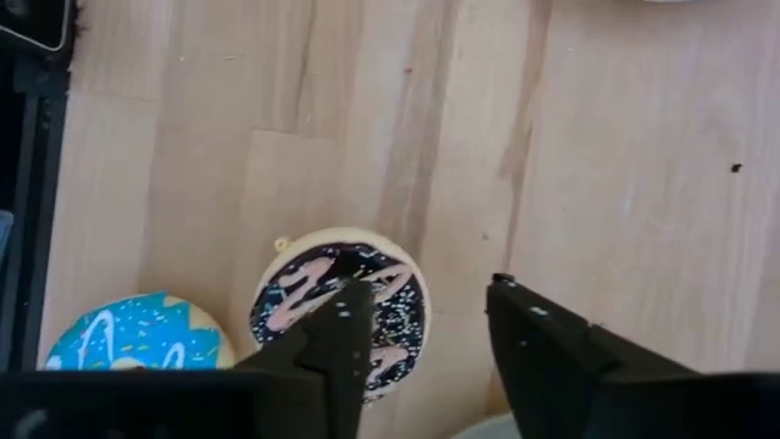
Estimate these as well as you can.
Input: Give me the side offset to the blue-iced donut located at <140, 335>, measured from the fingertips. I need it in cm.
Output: Left: 12 cm
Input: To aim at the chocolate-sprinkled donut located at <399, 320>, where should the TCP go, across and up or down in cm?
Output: Left: 1 cm / down: 5 cm
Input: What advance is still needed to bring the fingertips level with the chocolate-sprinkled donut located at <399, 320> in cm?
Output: 5 cm
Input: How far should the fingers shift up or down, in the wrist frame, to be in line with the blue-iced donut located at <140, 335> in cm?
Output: Down: 5 cm
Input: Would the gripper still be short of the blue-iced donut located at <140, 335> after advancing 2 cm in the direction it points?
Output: Yes
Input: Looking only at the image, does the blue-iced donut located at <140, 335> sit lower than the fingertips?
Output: Yes
